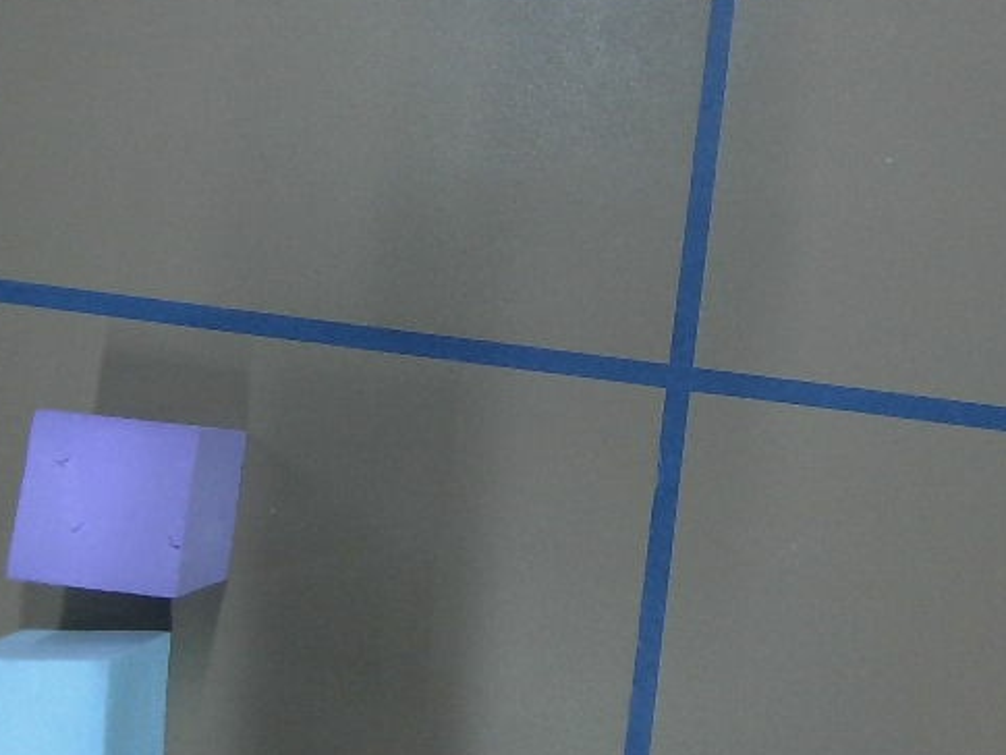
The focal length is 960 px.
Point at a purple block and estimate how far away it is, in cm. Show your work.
Location: (129, 500)
Edges: (22, 494), (233, 517)
Size in pixels = √((233 - 22)² + (517 - 494)²) = 212 px
Actual size ≈ 7.7 cm
Depth = focal length · actual size / size in pixels = 960 · 7.7 / 212 = 34.9 cm
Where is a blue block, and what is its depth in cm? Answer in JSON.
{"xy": [50, 716], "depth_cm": 32.6}
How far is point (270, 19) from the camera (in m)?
0.424
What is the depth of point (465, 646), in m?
0.387
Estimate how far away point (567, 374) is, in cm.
40.0
